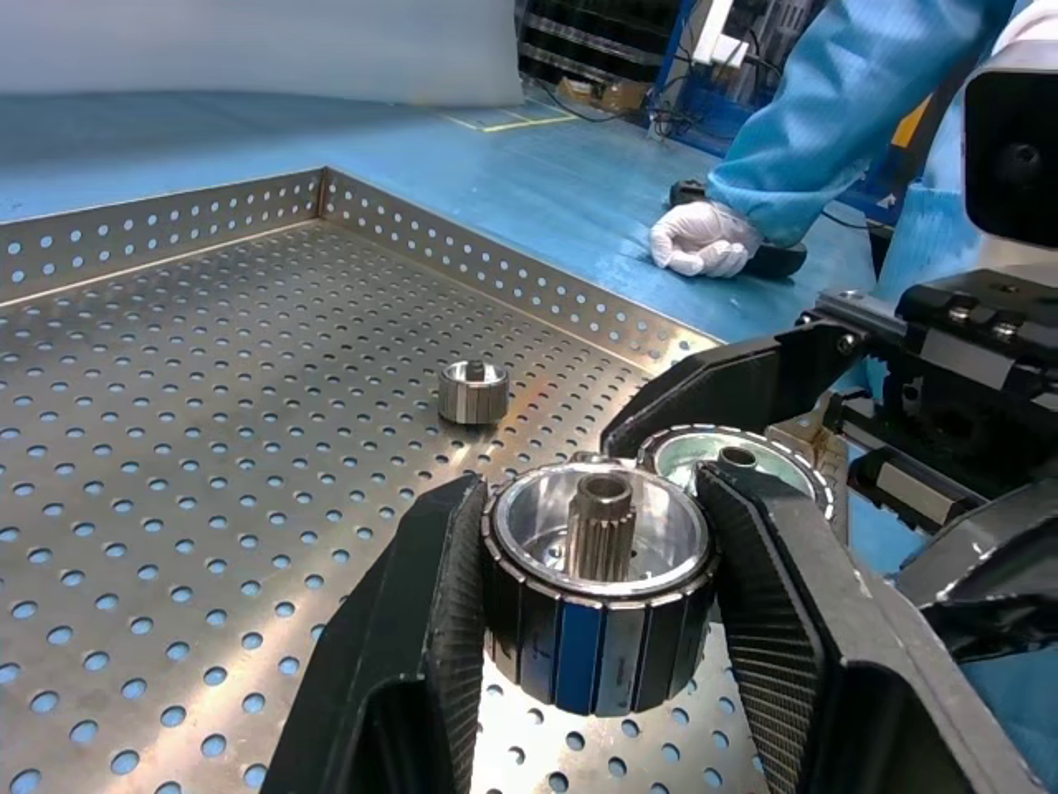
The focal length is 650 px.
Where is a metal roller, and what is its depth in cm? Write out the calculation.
Position in the image: (600, 553)
Endpoints: (486, 588), (713, 588)
Size in pixels = 713 - 486 = 227 px
Real size ≈ 2.9 cm
Distance from the camera = focal length · real size / size in pixels = 650 · 2.9 / 227 = 8.3 cm
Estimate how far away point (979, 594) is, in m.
0.100
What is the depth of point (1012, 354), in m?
0.137
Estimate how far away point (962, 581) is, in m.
0.101
